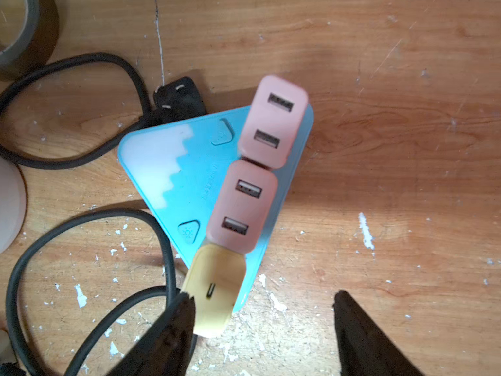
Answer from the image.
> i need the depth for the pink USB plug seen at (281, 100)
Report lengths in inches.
4.2 in.
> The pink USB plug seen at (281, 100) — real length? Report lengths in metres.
0.040 m.
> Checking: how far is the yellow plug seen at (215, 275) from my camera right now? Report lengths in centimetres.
10.4 cm.
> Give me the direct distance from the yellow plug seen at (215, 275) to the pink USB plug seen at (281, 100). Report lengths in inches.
3.3 in.
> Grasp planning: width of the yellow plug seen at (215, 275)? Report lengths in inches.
1.0 in.
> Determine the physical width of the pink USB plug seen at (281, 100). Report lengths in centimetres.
2.5 cm.
